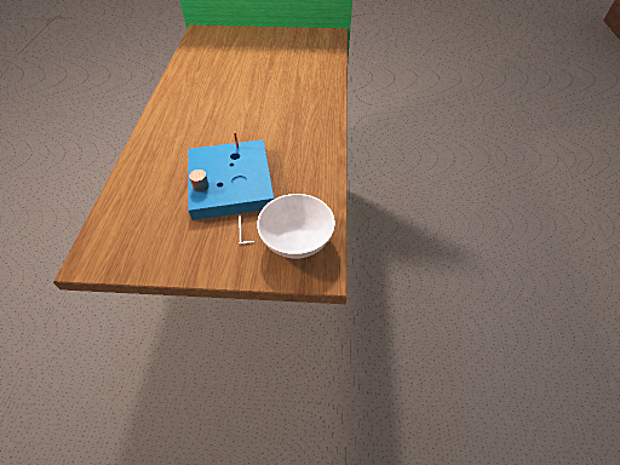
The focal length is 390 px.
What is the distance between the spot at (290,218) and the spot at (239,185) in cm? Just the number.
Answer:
13
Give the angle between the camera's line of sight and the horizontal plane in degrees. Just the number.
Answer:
52
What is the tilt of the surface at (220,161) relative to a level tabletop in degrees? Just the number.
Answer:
0
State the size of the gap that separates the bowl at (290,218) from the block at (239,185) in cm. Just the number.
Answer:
3
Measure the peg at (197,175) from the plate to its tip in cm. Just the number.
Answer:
3
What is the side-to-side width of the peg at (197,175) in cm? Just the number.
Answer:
3
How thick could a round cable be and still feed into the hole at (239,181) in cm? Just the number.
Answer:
3
